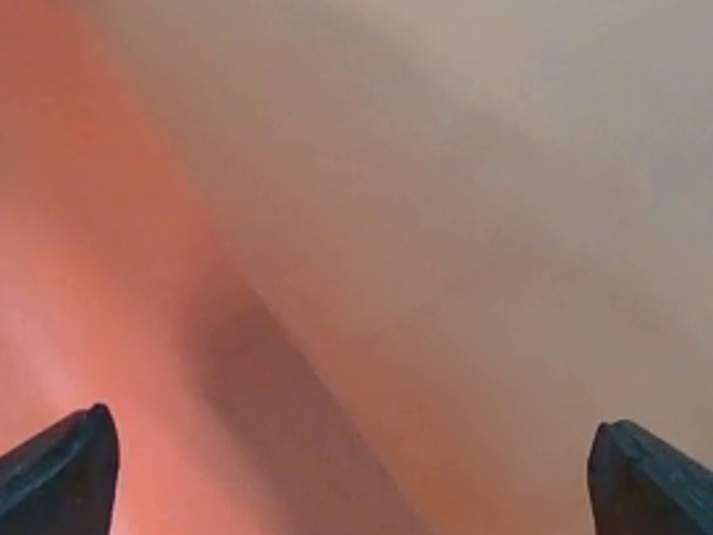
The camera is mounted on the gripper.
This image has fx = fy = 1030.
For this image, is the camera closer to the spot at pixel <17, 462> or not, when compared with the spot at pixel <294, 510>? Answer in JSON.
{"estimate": true}

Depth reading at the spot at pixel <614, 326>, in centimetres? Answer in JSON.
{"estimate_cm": 17.0}

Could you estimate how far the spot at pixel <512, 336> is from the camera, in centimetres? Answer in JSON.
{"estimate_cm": 17.5}

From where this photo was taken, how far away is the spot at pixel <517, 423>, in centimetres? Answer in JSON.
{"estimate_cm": 17.7}

